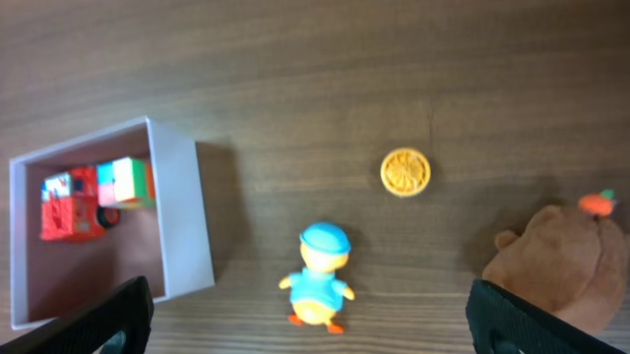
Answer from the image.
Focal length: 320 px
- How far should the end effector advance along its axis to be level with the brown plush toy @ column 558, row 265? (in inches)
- Close to 5.2 in.
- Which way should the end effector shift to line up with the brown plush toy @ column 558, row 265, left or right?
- Right, judging by the image.
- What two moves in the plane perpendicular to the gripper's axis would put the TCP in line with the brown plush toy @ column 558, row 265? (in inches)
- It's 7.8 in to the right and 4.0 in down.
